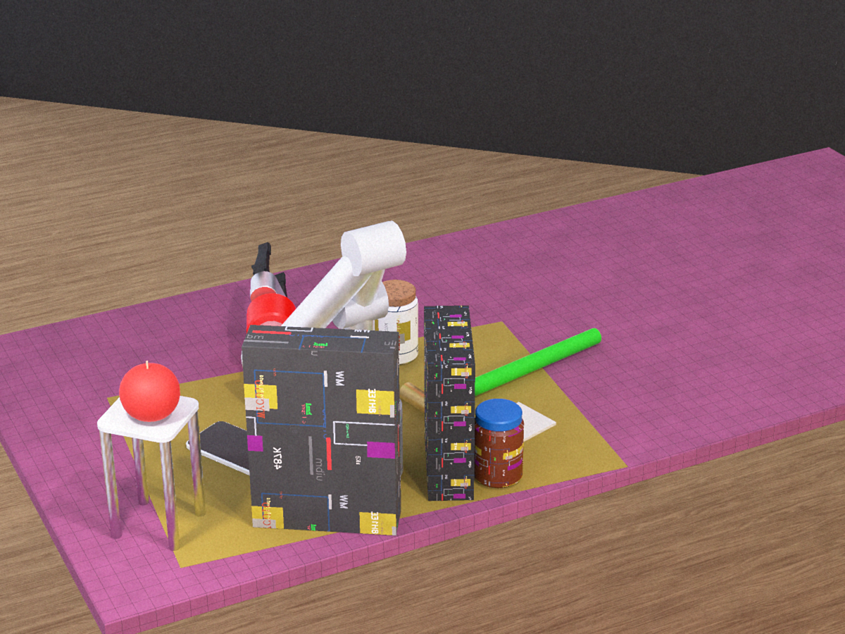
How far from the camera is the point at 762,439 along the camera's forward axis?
2535 millimetres

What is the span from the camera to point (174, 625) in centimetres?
353.0

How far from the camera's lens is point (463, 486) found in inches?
92.94

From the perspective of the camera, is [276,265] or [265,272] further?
[276,265]

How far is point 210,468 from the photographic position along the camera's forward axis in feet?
8.01

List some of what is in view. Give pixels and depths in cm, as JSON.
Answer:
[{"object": "jar", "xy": [498, 443], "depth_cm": 235.4}]

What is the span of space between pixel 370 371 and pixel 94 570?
435 mm

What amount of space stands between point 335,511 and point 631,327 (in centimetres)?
69.5

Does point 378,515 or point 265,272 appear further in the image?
point 265,272

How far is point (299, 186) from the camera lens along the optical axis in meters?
5.34

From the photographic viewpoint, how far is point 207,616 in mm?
3552

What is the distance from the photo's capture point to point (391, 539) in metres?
2.30

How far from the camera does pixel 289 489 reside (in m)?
2.29

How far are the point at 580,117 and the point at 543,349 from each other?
2.83m

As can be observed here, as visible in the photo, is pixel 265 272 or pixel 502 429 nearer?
pixel 502 429

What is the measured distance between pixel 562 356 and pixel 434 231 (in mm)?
2411

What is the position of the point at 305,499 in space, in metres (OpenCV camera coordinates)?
(-0.151, 0.234, 2.290)

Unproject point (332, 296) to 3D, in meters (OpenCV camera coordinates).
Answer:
(-0.125, -0.029, 2.466)
